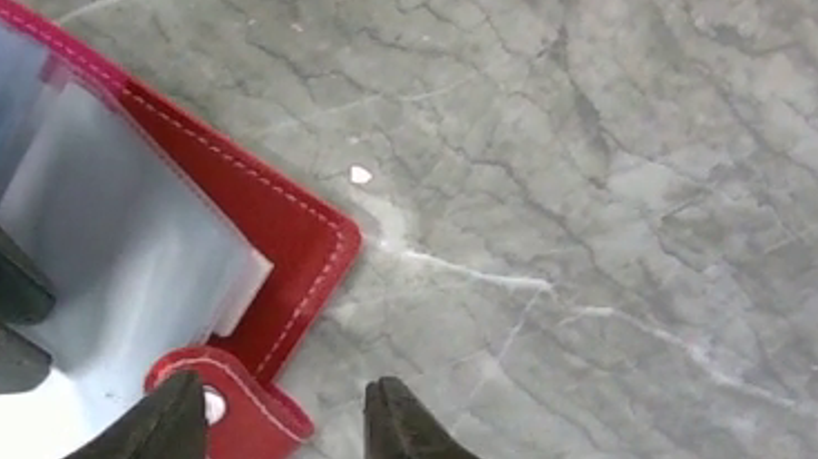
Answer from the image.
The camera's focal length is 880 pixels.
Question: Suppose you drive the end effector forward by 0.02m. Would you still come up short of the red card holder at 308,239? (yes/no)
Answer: yes

